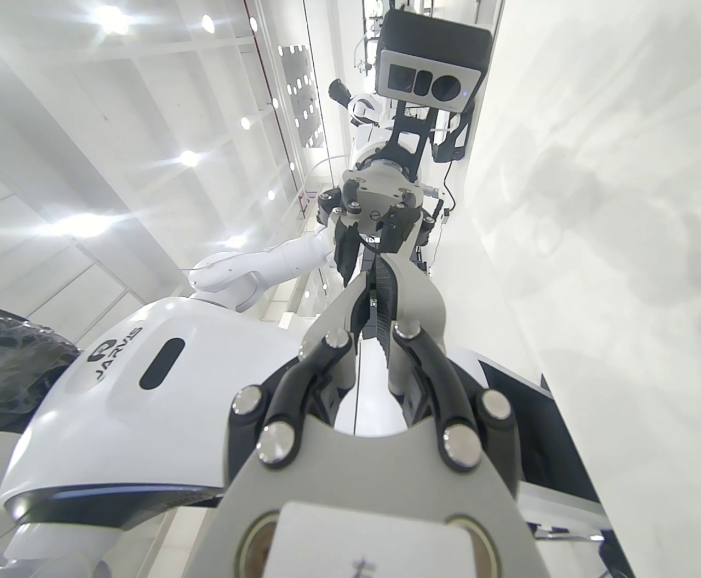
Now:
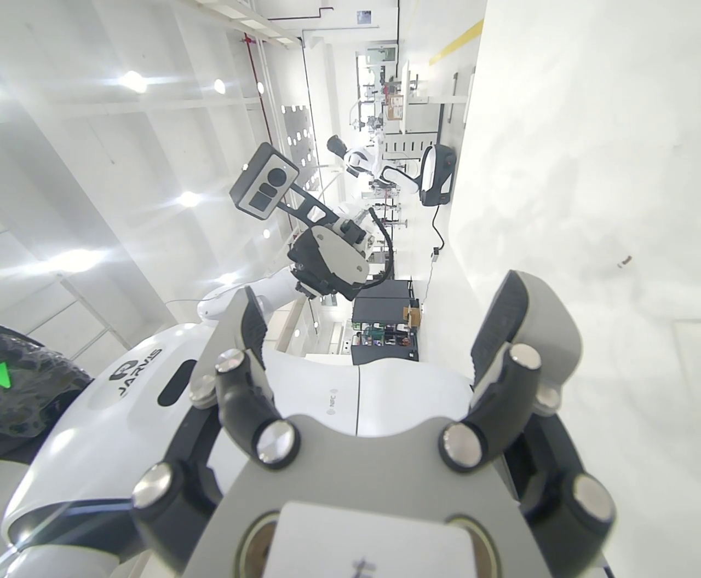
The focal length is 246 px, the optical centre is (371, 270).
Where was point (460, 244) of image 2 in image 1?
[477, 206]
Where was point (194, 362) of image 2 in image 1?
[179, 341]
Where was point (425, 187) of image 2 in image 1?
[437, 140]
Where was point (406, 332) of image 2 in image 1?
hidden
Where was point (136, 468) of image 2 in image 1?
[120, 455]
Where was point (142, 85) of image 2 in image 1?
[124, 25]
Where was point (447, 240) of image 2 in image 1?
[459, 200]
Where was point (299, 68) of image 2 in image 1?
[296, 1]
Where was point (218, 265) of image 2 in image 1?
[226, 227]
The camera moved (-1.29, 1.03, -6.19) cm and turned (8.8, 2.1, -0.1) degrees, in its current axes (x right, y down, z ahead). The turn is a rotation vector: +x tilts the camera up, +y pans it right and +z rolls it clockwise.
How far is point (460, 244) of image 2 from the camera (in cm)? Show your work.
In image 1: (477, 206)
Lens distortion: small
With the camera's turn undone = (477, 206) rotated by (-8.8, -2.1, 0.1) degrees = (464, 246)
Disparity in x = 464 - 460 = 4 px, too small to triangulate
Depth ≈ 56.7 cm
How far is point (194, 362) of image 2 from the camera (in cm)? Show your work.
In image 1: (179, 341)
Lens distortion: small
With the camera's turn undone = (179, 341) rotated by (-8.8, -2.1, 0.1) degrees = (152, 387)
Disparity in x = 152 - 194 = -42 px
Pixels from centre = 152 - 371 = -219 px
Depth = (focal length * move right - pixels from centre * move ahead) / disparity = (246 * (-1.29) - (-219) * (-6.19)) / (-42) = (-317.34 - 1355.61) / (-42) = -1672.95 / (-42) = 39.8 cm
